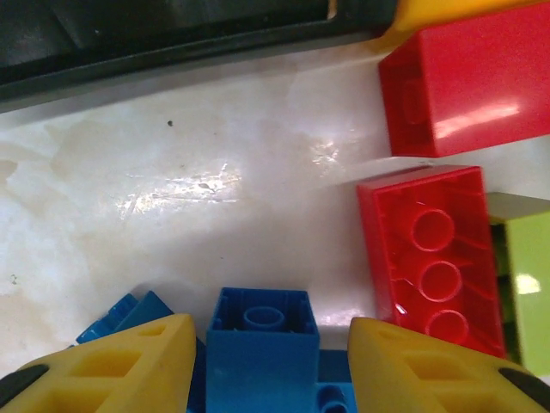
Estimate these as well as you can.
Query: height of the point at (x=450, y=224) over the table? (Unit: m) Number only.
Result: 0.023
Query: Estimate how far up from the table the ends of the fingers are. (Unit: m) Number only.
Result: 0.031
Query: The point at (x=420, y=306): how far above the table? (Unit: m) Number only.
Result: 0.021
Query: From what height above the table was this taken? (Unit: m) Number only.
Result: 0.118
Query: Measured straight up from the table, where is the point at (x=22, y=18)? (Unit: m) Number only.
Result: 0.039
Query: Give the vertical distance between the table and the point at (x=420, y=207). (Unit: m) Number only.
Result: 0.021
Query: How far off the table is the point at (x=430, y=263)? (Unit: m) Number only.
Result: 0.023
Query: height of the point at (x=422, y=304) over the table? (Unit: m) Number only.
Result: 0.021
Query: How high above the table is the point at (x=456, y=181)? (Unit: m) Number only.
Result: 0.022
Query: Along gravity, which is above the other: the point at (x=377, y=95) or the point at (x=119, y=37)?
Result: point at (x=119, y=37)
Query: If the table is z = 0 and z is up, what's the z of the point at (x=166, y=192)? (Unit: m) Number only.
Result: 0.000
